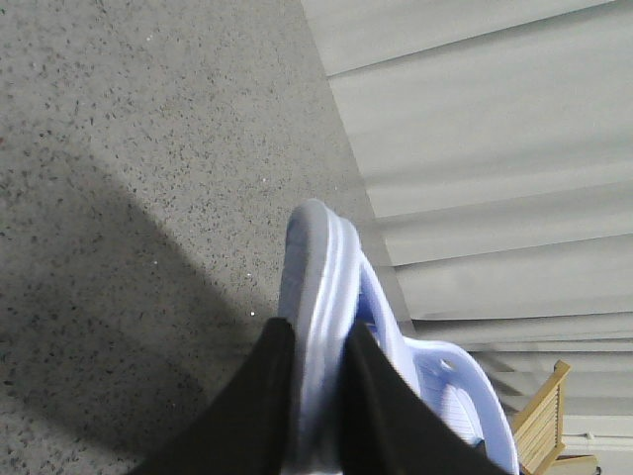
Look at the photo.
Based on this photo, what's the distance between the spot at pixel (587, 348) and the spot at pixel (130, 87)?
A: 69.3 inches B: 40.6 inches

B

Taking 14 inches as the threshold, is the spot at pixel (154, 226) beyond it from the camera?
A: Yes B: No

B

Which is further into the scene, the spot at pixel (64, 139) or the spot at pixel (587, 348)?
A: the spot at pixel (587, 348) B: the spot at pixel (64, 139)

A

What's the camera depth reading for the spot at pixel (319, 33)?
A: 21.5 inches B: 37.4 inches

A

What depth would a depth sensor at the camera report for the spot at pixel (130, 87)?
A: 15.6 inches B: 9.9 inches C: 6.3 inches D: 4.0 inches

B

